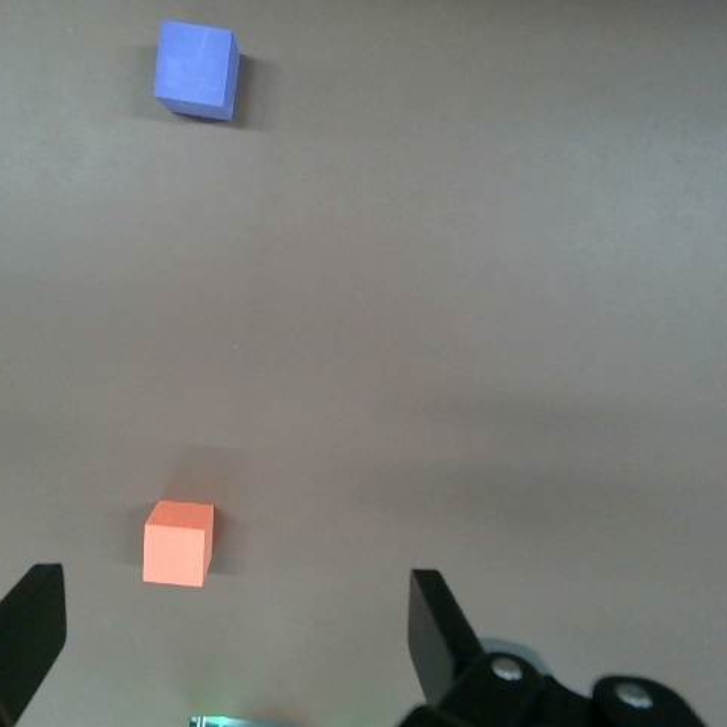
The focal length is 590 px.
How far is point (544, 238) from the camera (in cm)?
56.0
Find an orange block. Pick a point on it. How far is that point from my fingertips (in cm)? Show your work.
Where the fingertips would meet: at (242, 579), depth ≈ 16.4 cm
Orange block: at (179, 541), depth ≈ 57.7 cm
Forward = object depth - fingertip depth = 57.7 - 16.4 = 41.3 cm
Right of the fingertips ≈ -8.9 cm
Down from the fingertips ≈ 11.3 cm
Distance = √(forward² + right² + down²) = √(41.3² + (-8.9)² + 11.3²) = 43.7 cm
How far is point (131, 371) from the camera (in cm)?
60.2
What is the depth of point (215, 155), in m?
0.554
